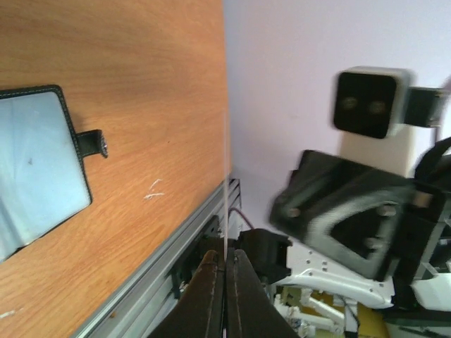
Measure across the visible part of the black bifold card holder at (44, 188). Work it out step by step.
Physical size ≈ 10.7 cm
Edge pixels: (53, 85), (53, 227)
Apparent size = 227 − 85 = 142 px
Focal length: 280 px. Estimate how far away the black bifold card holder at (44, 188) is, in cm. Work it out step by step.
Distance = focal length × physical size / apparent size = 280 × 10.7 / 142 = 21.1 cm
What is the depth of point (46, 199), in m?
0.20
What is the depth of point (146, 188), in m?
0.34
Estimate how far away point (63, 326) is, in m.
0.23
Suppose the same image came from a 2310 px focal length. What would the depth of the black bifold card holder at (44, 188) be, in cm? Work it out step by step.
Distance = focal length × physical size / apparent size = 2310 × 10.7 / 142 = 174.1 cm
